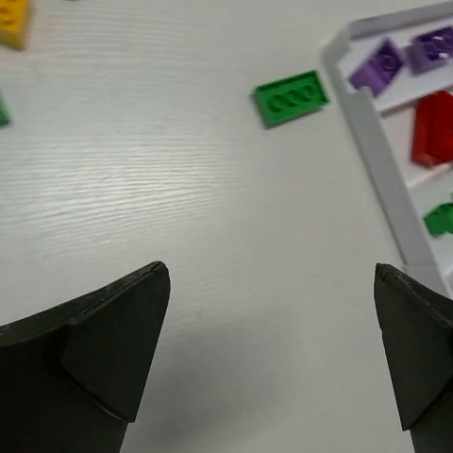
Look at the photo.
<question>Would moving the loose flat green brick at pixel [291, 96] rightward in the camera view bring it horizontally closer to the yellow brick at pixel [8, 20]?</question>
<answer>no</answer>
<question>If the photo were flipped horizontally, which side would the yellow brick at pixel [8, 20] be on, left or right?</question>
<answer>right</answer>
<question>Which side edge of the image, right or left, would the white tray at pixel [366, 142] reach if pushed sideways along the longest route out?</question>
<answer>left</answer>
